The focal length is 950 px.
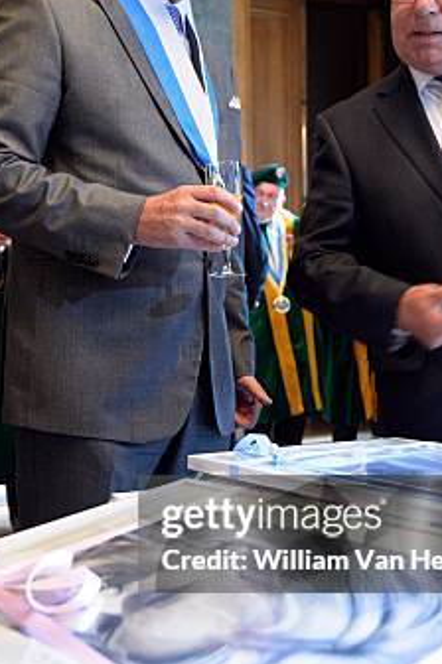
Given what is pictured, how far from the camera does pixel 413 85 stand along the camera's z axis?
1381mm

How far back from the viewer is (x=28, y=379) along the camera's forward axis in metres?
1.13

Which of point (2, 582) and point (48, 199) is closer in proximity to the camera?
point (2, 582)

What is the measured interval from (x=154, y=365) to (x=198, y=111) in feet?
1.16

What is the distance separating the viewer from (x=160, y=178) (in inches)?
46.3

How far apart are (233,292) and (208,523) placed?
28.6 inches

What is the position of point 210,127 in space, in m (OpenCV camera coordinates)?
(-0.01, -0.28, 1.28)

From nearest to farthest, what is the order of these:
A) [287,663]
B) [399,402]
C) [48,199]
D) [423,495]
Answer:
[287,663]
[423,495]
[48,199]
[399,402]

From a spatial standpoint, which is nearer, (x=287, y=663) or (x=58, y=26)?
(x=287, y=663)

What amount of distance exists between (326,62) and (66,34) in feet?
15.5

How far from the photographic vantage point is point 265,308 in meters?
3.42

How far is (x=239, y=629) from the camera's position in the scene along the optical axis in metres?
0.50

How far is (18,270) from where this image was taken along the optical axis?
1.18 metres

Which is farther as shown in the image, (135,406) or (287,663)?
(135,406)

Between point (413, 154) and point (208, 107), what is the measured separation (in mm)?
294

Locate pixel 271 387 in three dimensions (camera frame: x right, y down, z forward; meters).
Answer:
(0.18, 0.20, 3.39)

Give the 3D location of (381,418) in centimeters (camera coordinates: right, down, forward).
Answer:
(23, 12, 136)

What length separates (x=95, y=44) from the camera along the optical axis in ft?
3.82

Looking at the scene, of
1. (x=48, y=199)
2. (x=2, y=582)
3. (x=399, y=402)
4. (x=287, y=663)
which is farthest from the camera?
(x=399, y=402)

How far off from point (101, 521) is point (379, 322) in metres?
0.58

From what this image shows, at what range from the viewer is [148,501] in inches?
28.0

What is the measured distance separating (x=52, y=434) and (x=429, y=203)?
59cm

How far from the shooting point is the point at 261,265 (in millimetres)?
1437
